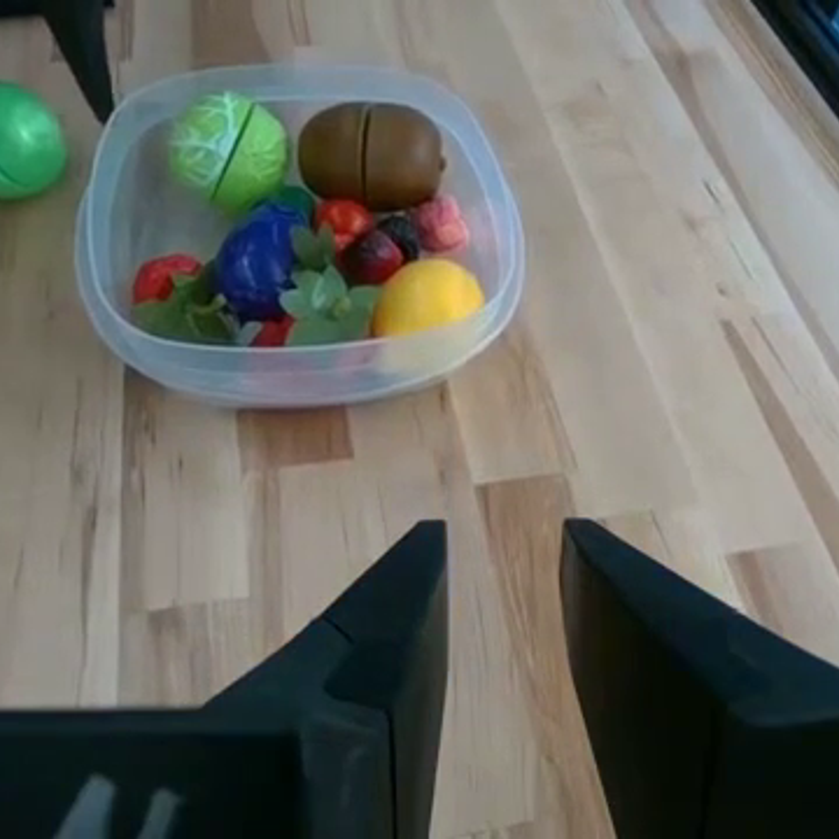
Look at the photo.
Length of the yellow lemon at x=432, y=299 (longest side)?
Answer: 40 millimetres
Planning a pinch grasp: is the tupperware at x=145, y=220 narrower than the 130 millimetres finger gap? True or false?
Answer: false
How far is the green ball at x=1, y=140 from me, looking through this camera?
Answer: 319 millimetres
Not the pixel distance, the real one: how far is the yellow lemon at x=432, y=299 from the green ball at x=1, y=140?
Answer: 201 millimetres
